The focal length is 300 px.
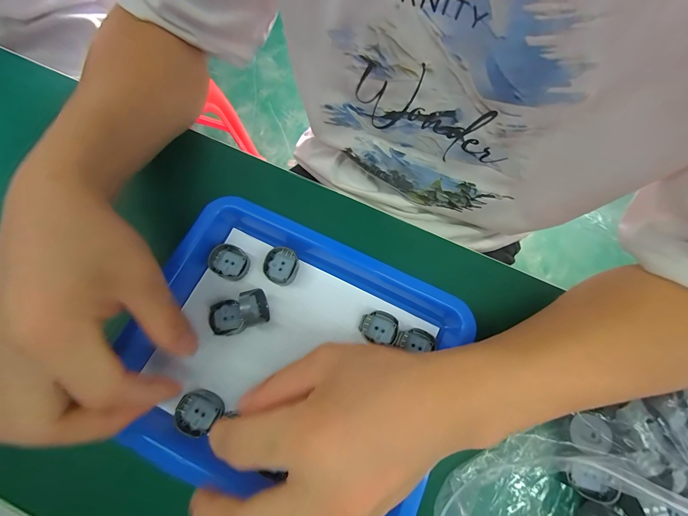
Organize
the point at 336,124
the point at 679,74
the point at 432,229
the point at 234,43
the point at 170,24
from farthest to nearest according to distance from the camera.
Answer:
the point at 432,229 → the point at 336,124 → the point at 234,43 → the point at 170,24 → the point at 679,74

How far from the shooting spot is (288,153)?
3.639ft

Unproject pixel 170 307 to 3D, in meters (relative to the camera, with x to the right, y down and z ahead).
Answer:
(-0.100, 0.028, 0.173)

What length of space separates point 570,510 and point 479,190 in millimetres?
250

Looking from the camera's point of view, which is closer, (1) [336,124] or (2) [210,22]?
(2) [210,22]

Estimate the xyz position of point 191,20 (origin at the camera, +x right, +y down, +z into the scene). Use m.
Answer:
(-0.122, -0.190, 0.240)

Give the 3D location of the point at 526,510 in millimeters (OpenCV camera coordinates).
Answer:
(121, 168, 199)

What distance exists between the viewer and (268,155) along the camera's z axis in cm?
108.3

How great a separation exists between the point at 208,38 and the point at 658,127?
12.91 inches

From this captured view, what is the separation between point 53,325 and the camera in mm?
127

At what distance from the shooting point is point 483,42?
0.188 metres

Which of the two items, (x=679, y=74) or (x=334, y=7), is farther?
(x=334, y=7)

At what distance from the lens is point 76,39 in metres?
0.437

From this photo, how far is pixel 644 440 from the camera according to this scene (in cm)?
18.8

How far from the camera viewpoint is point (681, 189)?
7.20 inches

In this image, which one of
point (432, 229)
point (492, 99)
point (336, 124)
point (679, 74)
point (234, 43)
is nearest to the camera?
point (679, 74)

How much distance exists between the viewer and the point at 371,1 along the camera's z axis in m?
0.193

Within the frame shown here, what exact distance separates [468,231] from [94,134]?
0.338m

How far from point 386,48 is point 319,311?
19.9 centimetres

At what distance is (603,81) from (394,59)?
0.129 metres

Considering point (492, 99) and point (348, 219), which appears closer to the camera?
point (492, 99)

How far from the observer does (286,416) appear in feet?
0.416

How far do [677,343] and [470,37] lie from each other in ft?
0.723
